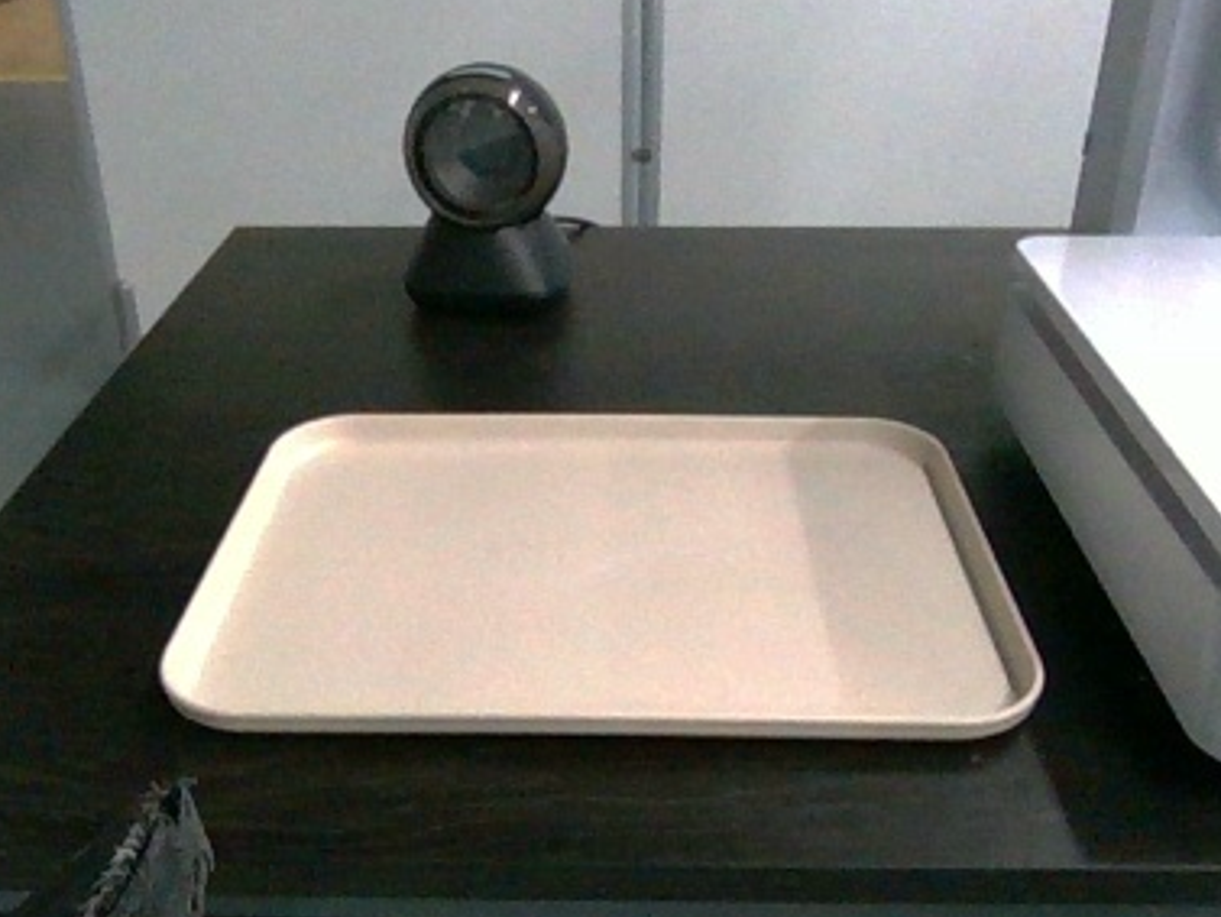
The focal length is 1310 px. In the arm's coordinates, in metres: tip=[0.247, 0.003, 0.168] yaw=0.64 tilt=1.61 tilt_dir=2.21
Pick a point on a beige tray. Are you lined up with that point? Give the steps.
Beige tray: at (678, 578)
Spot straight below the gripper: below the image
Error right in the image ≈ 0.022 m
Error up in the image ≈ 0.364 m
Image right, in the arm's axes = (cos(yaw), sin(yaw)) = (cos(0.64), sin(0.64)) = (0.802, 0.597)
Image up, in the arm's axes = (-sin(yaw), cos(yaw)) = (-0.597, 0.802)
Move = error right · image right + error up · image up = 0.022 · (0.802, 0.597) + 0.364 · (-0.597, 0.802) = (-0.200, 0.305) m
Goal = tip + move = (0.247, 0.003) + (-0.200, 0.305) = (0.047, 0.308) m
Length of the move = √((-0.200)² + 0.305²) = 0.365 m
Lined up (within 0.02 m)? 0.365 ≥ 0.02, so no
